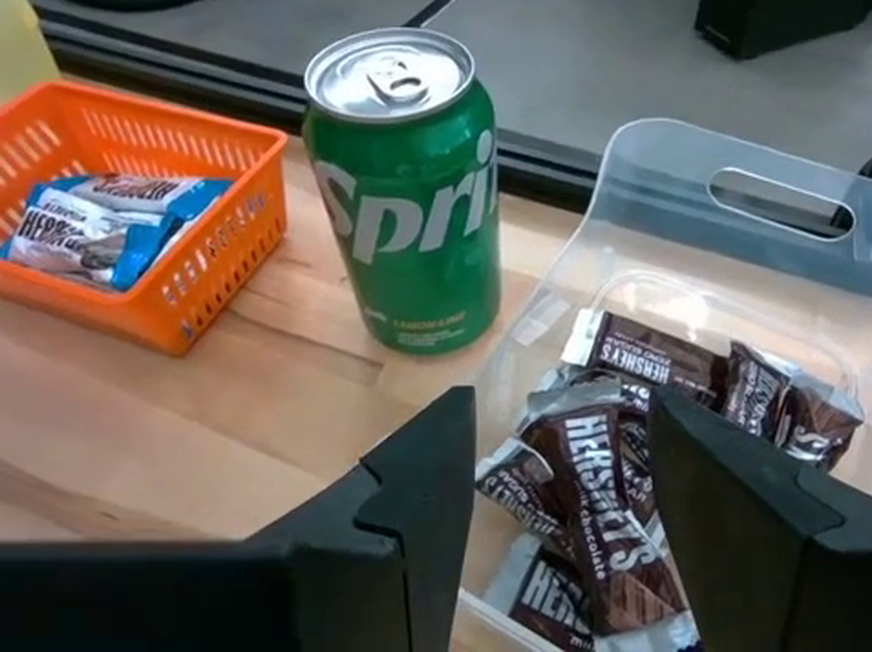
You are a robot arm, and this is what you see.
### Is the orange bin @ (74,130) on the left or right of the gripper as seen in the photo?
Relative to the gripper, the orange bin is on the left.

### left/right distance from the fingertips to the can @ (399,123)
Seen from the wrist camera, the can is offset from the fingertips by 47 mm left.

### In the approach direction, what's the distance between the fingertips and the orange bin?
The approach depth from the fingertips to the orange bin is about 238 mm.

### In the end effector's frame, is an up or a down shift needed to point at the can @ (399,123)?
In the gripper frame, the vertical direction toward the can @ (399,123) is up.

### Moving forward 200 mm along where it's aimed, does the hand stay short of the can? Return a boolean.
False

